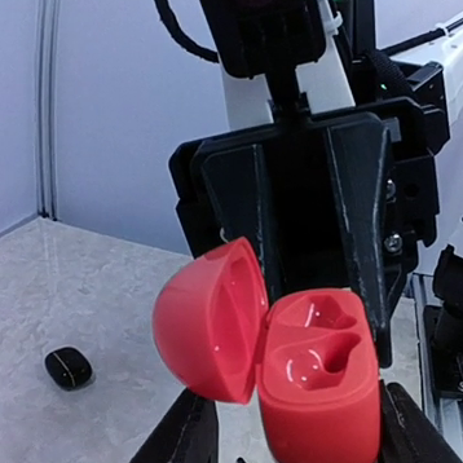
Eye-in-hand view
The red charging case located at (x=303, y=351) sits 26 millimetres from the gripper's fingertips.
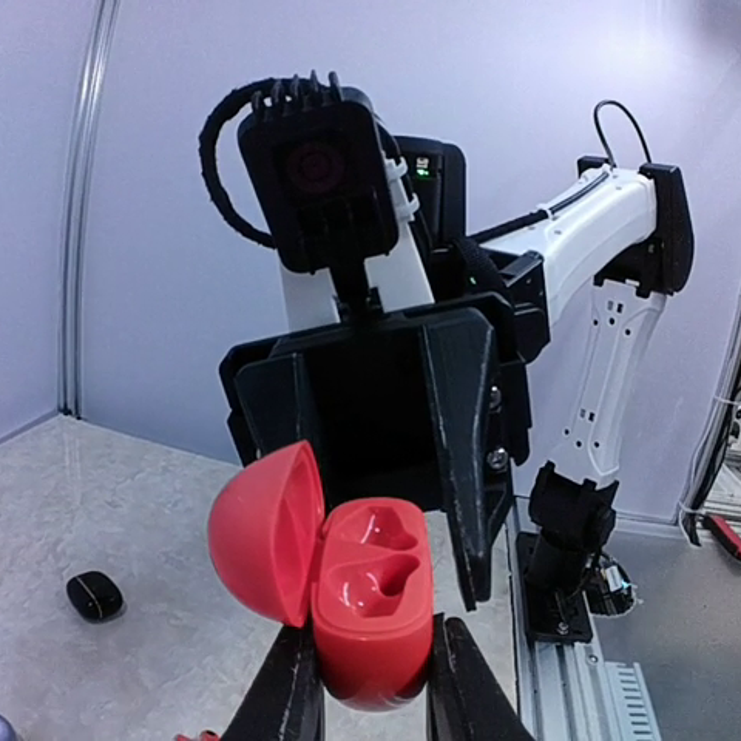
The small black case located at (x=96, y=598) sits 421 millimetres from the gripper's fingertips.
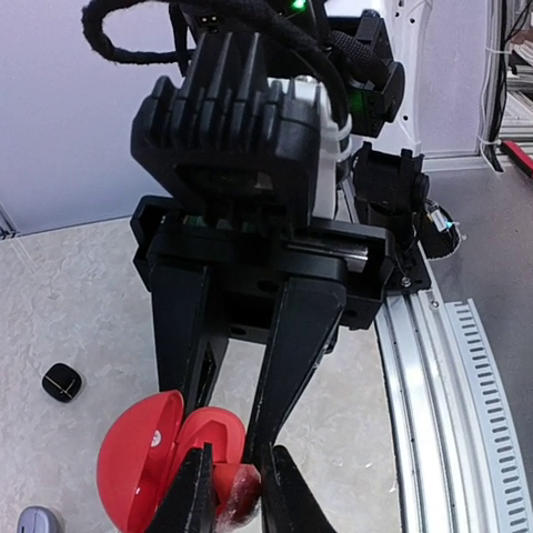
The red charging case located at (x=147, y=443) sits 25 millimetres from the gripper's fingertips.
